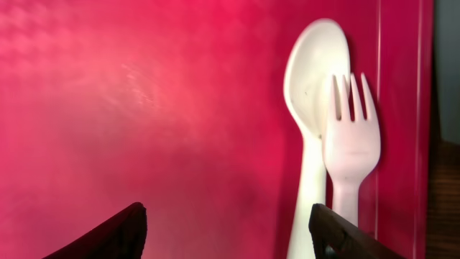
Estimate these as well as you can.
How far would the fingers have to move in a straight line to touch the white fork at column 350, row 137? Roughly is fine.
About 72 millimetres

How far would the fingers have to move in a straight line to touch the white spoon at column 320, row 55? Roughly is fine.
About 89 millimetres

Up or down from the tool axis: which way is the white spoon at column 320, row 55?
Up

